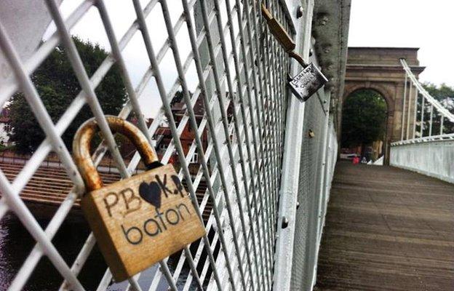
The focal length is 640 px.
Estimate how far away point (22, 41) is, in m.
0.297
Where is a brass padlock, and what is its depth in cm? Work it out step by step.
Position in the image: (135, 206)
Edges: (90, 119), (161, 259)
Apparent size = √((161 - 90)² + (259 - 119)²) = 157 px
Actual size ≈ 7.5 cm
Distance from the camera = focal length × actual size / apparent size = 640 × 7.5 / 157 = 30.6 cm
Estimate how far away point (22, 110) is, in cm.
30.9
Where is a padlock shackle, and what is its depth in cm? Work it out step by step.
Position in the image: (115, 128)
Edges: (73, 156), (145, 138)
Apparent size = √((145 - 73)² + (156 - 138)²) = 74 px
Actual size ≈ 3.6 cm
Distance from the camera = focal length × actual size / apparent size = 640 × 3.6 / 74 = 31.1 cm
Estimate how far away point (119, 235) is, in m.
0.300
